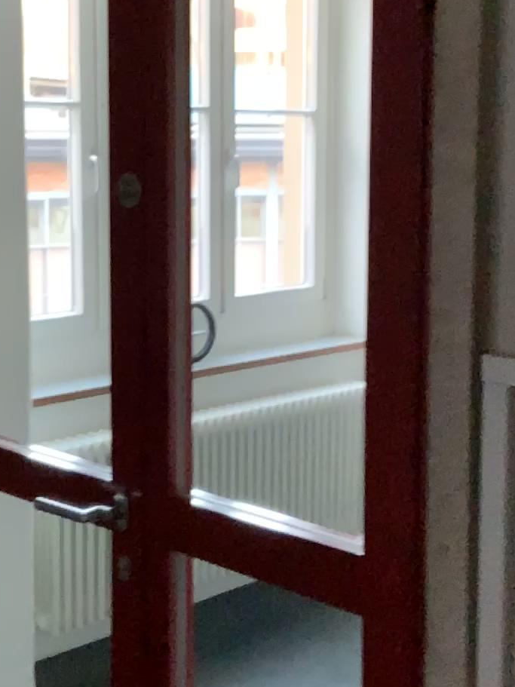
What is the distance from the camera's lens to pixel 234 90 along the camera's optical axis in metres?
4.68

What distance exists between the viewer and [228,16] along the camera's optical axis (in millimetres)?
4651

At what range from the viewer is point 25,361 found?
356cm

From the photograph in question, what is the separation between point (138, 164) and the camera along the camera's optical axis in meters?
1.91

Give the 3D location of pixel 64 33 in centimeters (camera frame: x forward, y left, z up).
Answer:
(414, 68, 109)

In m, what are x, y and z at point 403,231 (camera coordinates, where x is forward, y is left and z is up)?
(1.62, -0.20, 0.15)

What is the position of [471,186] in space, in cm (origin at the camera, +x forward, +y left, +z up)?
(144, -26, 19)

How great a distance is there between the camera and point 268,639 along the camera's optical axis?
13.4ft

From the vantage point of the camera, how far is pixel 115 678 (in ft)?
7.00

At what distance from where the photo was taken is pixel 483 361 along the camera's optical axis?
57.5 inches

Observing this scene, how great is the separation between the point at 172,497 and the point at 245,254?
2938 mm

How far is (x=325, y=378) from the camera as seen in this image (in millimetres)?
4742

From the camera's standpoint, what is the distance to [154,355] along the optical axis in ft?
6.48
